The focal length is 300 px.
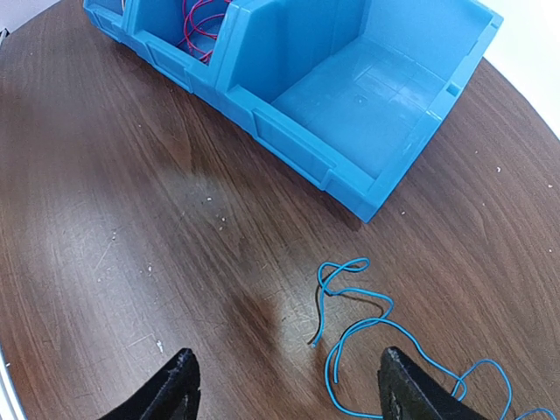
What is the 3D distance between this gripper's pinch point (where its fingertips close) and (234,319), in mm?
122

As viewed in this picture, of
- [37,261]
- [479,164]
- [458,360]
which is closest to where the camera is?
[458,360]

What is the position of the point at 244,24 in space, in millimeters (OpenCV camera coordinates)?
(-27, -126, 176)

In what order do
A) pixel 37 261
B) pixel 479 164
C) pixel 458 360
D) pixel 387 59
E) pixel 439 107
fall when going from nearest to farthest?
pixel 439 107, pixel 458 360, pixel 37 261, pixel 479 164, pixel 387 59

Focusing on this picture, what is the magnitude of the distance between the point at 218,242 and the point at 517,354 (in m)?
0.285

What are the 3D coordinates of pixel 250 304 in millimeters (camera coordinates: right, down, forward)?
(-25, 71, 209)

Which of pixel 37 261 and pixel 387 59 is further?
pixel 387 59

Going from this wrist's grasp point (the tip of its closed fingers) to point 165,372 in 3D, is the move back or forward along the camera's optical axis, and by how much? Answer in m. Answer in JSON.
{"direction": "back", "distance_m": 0.019}

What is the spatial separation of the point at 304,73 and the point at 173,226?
0.645 ft

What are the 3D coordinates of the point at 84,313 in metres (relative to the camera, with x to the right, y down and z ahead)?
(-0.168, 0.089, 0.200)

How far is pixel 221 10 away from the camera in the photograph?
0.314 metres

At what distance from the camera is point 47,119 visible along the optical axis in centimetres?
27.7

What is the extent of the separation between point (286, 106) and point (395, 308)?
0.665 feet

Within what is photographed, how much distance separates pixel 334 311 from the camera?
8.17 inches

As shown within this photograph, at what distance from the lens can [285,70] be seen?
0.831ft

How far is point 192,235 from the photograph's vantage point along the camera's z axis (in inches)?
8.97

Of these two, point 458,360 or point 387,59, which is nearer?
point 458,360

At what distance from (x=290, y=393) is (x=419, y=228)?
6.54 inches

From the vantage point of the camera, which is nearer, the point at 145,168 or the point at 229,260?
the point at 229,260

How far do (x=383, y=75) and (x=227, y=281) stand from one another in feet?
0.862

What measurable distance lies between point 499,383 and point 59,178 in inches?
18.28

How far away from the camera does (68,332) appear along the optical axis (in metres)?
0.192

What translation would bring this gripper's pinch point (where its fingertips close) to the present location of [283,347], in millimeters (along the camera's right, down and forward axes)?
(-2, 46, 105)

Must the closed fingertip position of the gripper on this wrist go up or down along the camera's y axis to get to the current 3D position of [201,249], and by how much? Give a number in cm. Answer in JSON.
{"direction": "up", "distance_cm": 2.2}

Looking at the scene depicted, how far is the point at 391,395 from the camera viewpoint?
8.0 cm

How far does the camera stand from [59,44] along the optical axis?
34.1 centimetres

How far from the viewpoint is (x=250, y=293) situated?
0.212 m
